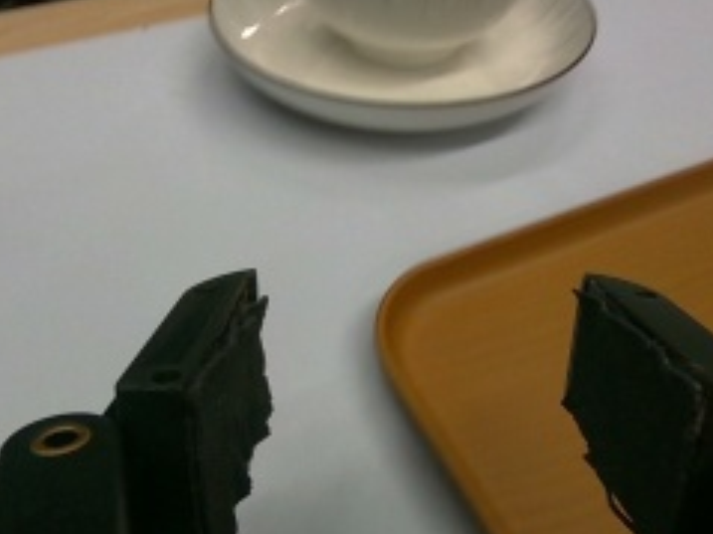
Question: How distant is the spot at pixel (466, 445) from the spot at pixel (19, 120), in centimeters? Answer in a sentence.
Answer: Taking depth into account, the spot at pixel (19, 120) and the spot at pixel (466, 445) are 24.9 cm apart.

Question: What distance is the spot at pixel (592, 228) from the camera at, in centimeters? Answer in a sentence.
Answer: From where the picture was taken, the spot at pixel (592, 228) is about 24.6 cm away.

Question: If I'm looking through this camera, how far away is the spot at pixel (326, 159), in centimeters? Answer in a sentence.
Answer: The spot at pixel (326, 159) has a depth from the camera of 28.2 cm.

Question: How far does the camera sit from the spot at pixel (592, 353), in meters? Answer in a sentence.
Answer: The distance from the camera to the spot at pixel (592, 353) is 0.097 m.

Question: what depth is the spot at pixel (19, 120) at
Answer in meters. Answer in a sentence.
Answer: The z-distance from the camera to the spot at pixel (19, 120) is 0.299 m.

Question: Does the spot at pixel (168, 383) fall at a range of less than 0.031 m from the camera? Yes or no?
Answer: No

